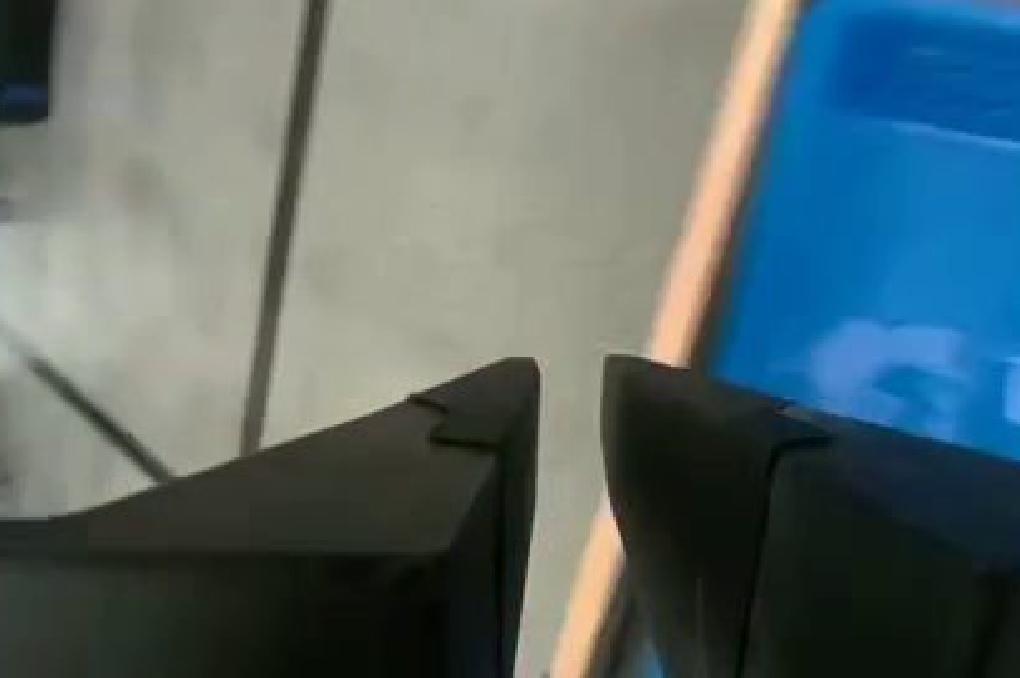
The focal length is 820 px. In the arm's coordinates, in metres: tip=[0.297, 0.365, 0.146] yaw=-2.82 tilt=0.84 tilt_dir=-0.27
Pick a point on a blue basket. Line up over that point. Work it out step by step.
Blue basket: pixel (1011, 285)
Going straight down, the gripper lands at: (890, 358)
Offset right in the image ≈ 0.028 m
Offset up in the image ≈ 0.017 m
Image right, in the arm's axes = (cos(yaw), sin(yaw)) = (cos(-2.82), sin(-2.82)) = (-0.949, -0.316)
Image up, in the arm's axes = (-sin(yaw), cos(yaw)) = (0.316, -0.949)
Move = offset right * image right + offset up * image up = 0.028 * (-0.949, -0.316) + 0.017 * (0.316, -0.949) = (-0.021, -0.025) m
Goal = tip + move = (0.297, 0.365) + (-0.021, -0.025) = (0.276, 0.340) m
Length of the move = sqrt((-0.021)^2 + (-0.025)^2) = 0.033 m
Lined up before the move (within 0.02 m)? 0.033 >= 0.02, so no
